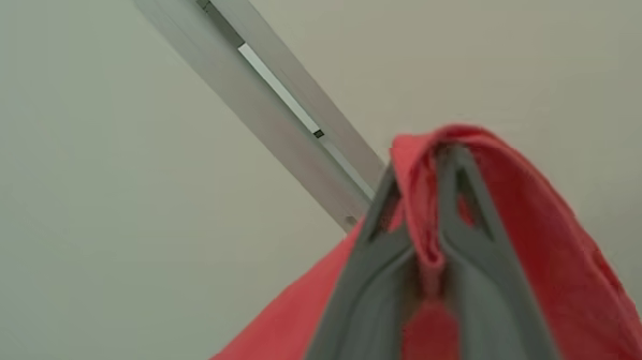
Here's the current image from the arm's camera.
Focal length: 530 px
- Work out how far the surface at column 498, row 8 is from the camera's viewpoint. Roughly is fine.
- 39 cm.
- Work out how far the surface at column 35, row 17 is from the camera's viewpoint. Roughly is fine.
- 51 cm.
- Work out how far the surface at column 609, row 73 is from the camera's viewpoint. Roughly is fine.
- 39 cm.
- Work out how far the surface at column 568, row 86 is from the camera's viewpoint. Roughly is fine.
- 40 cm.
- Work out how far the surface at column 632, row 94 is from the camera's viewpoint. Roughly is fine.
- 39 cm.
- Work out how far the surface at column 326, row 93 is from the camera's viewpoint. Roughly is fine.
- 47 cm.
